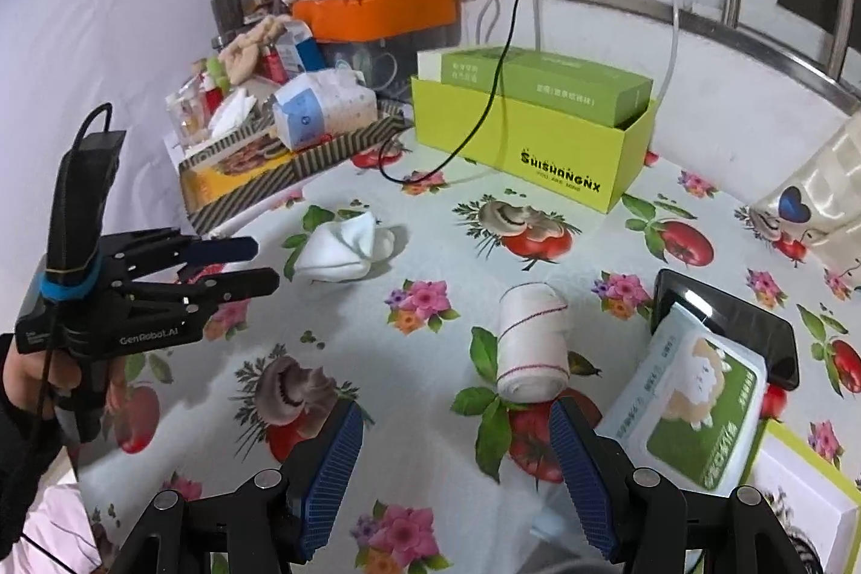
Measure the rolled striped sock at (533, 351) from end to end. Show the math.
Actual span: about 7.8 cm
Endpoints: (533, 282), (533, 403)
Span in pixels = 403 - 282 = 121 px
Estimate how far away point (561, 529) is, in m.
0.16
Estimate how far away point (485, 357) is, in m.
0.26
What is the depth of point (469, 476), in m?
0.21
